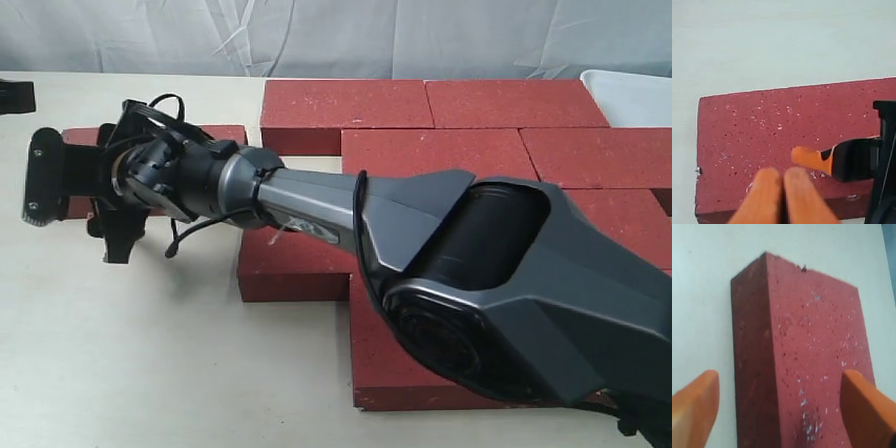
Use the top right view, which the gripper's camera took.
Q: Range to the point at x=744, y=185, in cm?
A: 33.3cm
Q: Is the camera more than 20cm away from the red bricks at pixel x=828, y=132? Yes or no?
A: yes
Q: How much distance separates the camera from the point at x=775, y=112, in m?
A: 0.380m
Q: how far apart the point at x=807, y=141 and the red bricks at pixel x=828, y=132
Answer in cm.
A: 2.2cm
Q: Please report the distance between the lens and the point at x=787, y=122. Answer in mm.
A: 372mm
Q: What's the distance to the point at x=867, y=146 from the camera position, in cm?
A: 26.8cm
